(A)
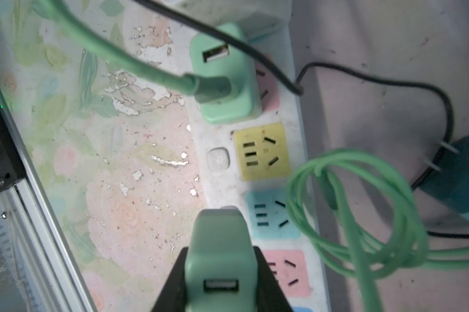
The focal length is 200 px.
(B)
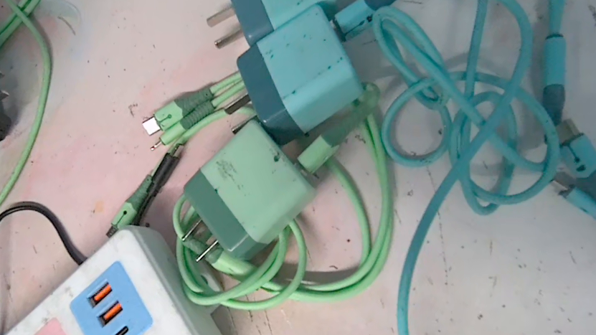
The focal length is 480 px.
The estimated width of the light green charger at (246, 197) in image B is 4.5 cm.
